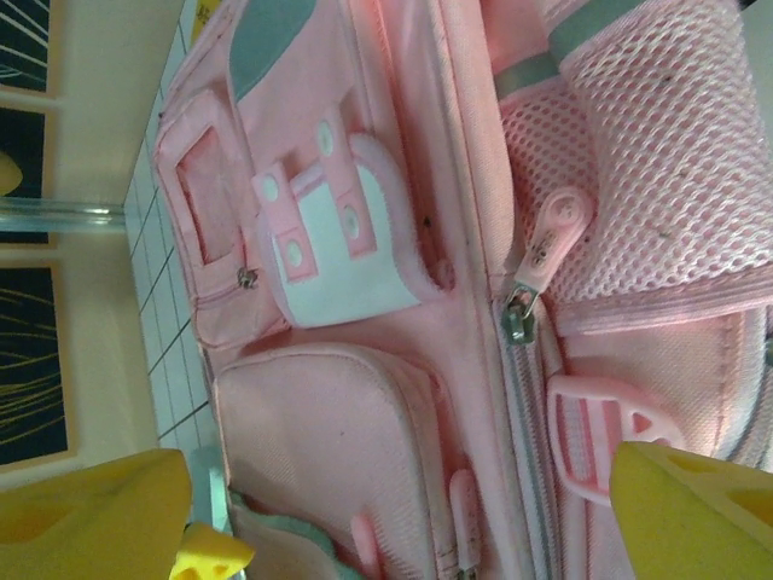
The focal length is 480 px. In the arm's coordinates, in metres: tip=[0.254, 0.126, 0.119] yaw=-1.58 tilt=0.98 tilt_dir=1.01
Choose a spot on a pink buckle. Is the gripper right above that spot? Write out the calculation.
Pink buckle: pixel (598, 441)
Where the gripper would land: (583, 412)
Gap right in the picture ≈ 0.004 m
Gap up in the picture ≈ -0.007 m
Picture right, in the arm's axes = (cos(yaw), sin(yaw)) = (cos(-1.58), sin(-1.58)) = (-0.009, -1.000)
Picture up, in the arm's axes = (-sin(yaw), cos(yaw)) = (1.000, -0.009)
Move = gap right · picture right + gap up · picture up = 0.004 · (-0.009, -1.000) + (-0.007) · (1.000, -0.009) = (-0.007, -0.004) m
Target = tip + move = (0.254, 0.126) + (-0.007, -0.004) = (0.247, 0.122) m
Distance to move = √((-0.007)² + (-0.004)²) = 0.008 m
Lined up (within 0.02 m)? 0.008 < 0.02, so yes
